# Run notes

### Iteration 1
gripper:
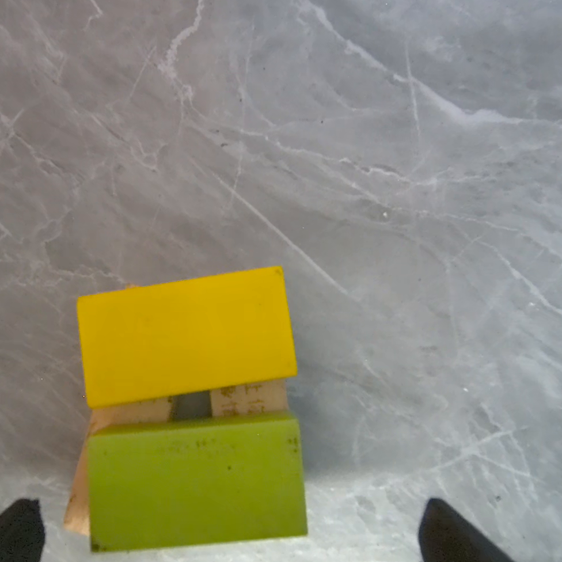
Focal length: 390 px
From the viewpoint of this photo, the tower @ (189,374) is 11.2cm away.
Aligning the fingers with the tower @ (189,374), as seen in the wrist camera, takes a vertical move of 1.9cm up.
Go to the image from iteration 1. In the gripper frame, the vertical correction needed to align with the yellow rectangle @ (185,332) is 2.9cm up.
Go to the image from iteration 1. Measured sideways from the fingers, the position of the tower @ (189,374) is 1.1cm to the left.

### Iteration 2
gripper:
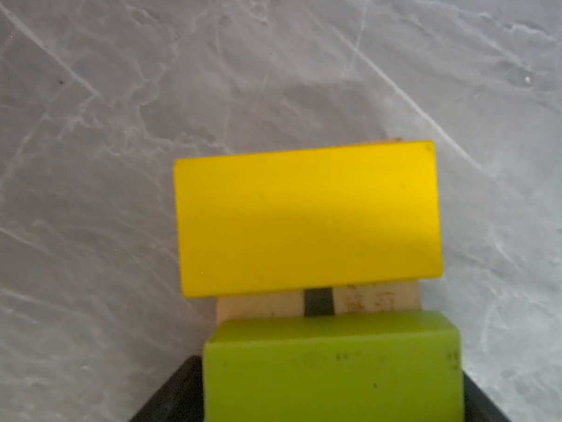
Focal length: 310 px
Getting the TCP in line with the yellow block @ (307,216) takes 0.2cm to the left and 5.1cm up.
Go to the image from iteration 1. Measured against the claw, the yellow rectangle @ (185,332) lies left.
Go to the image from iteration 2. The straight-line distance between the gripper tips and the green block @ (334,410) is 2.4cm.
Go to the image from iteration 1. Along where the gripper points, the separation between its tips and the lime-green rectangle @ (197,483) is 1.5cm.
